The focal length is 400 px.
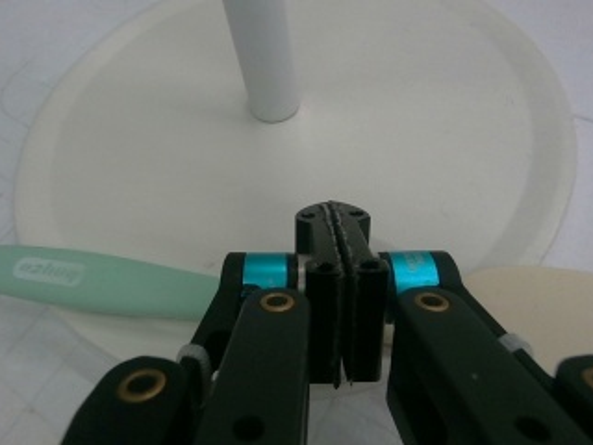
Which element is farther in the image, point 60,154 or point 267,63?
point 60,154

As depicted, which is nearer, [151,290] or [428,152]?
[151,290]

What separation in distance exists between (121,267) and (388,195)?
87mm

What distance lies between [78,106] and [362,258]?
15.5 cm

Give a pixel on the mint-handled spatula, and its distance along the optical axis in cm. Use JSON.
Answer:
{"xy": [71, 277], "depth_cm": 11.9}

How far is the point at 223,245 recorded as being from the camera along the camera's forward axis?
0.430 ft

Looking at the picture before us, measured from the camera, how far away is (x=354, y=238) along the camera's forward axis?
0.283 ft

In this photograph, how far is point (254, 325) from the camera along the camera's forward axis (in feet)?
0.208

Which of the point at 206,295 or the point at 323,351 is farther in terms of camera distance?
the point at 206,295

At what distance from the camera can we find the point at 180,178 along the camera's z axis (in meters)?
0.147

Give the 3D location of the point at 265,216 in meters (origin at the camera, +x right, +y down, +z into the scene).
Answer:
(-0.010, -0.002, 0.135)

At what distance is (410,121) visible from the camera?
0.490 feet

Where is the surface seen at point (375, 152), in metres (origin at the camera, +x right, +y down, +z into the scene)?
(0.028, -0.025, 0.144)

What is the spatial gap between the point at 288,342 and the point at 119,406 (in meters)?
0.024

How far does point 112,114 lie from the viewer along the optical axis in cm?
16.8

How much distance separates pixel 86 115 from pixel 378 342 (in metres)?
0.156

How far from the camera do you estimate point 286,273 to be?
0.083 meters

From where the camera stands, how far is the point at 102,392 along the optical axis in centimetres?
5.3
